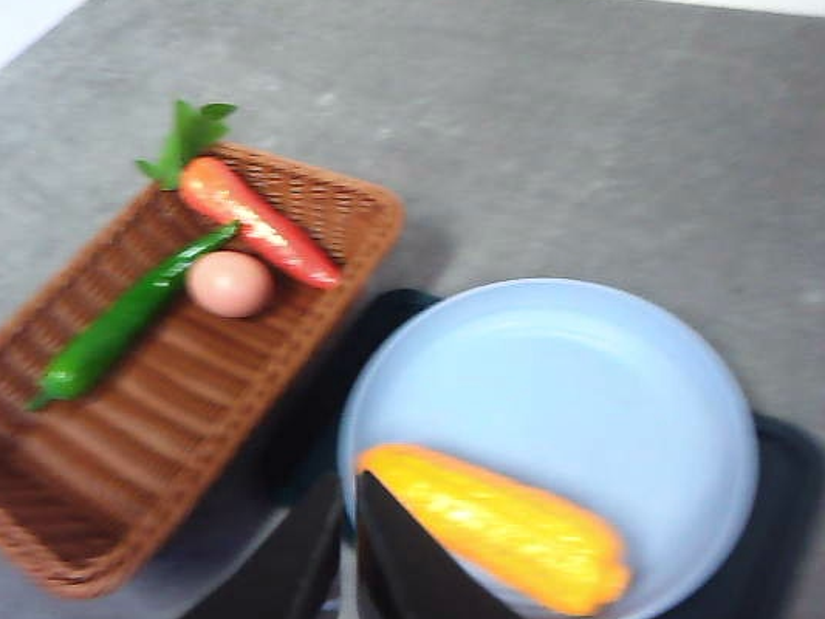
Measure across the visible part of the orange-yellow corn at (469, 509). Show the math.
Real span ≈ 13.7 cm
Endpoints: (362, 456), (625, 587)
Span in pixels = √((625 - 362)² + (587 - 456)²) = 294 px
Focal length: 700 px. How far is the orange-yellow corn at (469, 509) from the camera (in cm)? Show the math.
Distance from the camera = focal length × real span / span in pixels = 700 × 13.7 / 294 = 32.6 cm
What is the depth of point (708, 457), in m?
0.349
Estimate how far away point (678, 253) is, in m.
0.451
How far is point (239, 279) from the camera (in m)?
0.459
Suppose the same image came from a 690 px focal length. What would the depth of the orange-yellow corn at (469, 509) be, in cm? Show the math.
Distance from the camera = focal length × real span / span in pixels = 690 × 13.7 / 294 = 32.2 cm
